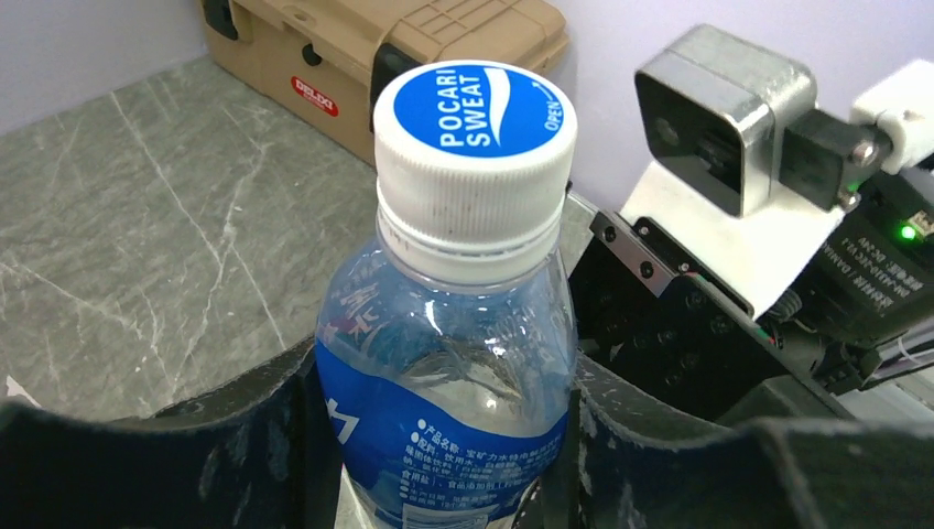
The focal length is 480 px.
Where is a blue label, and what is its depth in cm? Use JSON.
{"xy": [475, 109], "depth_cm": 7.1}
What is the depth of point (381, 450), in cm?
8.9
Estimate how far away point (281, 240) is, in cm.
55.2
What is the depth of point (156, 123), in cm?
60.2
